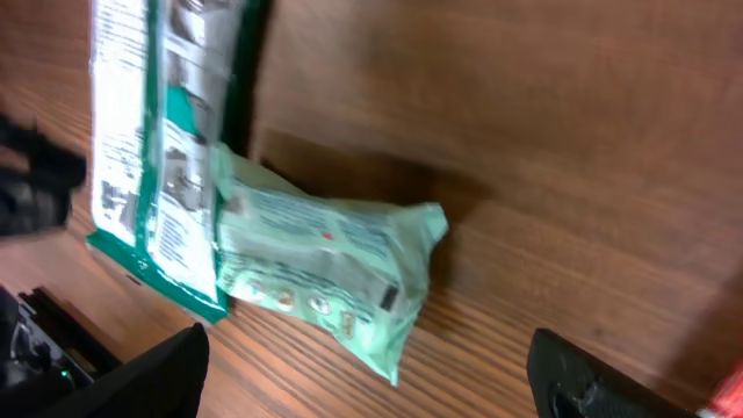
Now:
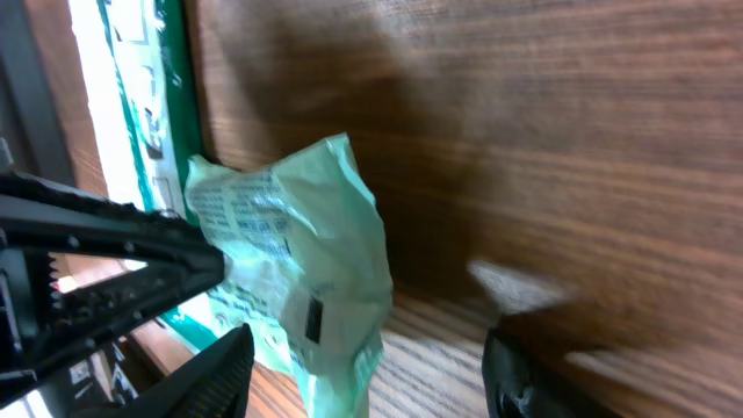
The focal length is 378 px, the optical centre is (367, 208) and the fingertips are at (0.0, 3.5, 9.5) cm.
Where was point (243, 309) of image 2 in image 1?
[287, 279]
